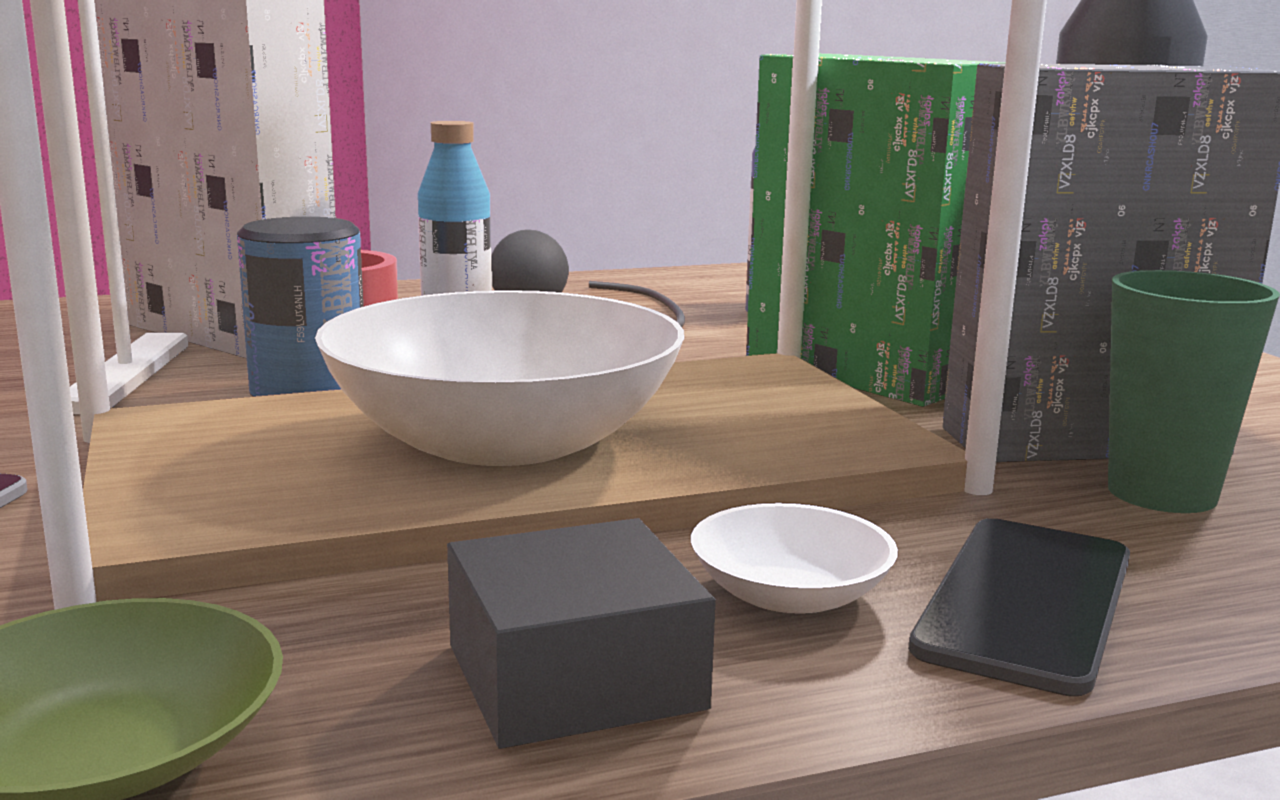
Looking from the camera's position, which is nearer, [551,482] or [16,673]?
[16,673]

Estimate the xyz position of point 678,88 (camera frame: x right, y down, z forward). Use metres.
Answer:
(0.110, -0.886, 3.551)

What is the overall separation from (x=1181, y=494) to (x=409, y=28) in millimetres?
3672

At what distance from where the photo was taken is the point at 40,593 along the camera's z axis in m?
0.532

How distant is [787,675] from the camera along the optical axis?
0.477 meters

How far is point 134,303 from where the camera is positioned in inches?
37.70

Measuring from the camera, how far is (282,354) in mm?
764

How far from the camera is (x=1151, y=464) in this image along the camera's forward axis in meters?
0.637

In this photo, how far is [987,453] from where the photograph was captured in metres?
0.654

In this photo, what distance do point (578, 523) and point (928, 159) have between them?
341mm

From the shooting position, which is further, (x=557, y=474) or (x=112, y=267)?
(x=112, y=267)

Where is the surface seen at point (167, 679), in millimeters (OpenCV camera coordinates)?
(-172, 102, 454)

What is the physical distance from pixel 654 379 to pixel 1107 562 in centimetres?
22.9

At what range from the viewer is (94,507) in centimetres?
57.8

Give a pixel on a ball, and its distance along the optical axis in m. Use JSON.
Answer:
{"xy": [529, 263], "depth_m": 1.003}

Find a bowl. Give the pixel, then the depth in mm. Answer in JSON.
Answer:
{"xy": [500, 352], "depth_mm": 745}

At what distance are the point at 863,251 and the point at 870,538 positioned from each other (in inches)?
12.11

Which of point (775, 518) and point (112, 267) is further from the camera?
point (112, 267)

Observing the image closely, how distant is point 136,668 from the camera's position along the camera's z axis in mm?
458
